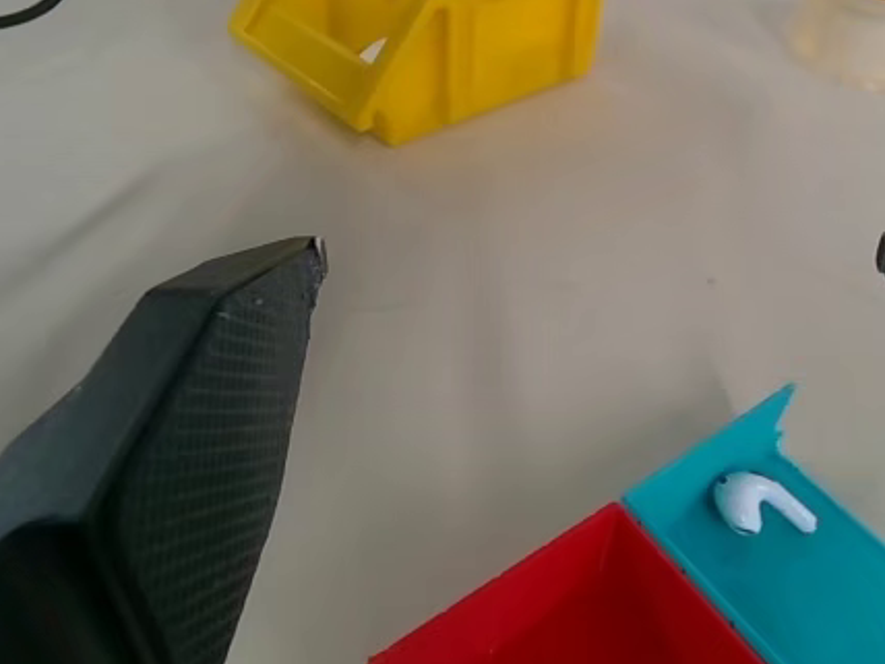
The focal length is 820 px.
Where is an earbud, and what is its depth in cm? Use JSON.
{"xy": [743, 493], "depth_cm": 23.0}
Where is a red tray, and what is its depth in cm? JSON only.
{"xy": [596, 627], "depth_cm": 20.5}
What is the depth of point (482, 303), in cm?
32.4
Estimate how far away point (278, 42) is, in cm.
41.5
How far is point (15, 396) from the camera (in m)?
0.27
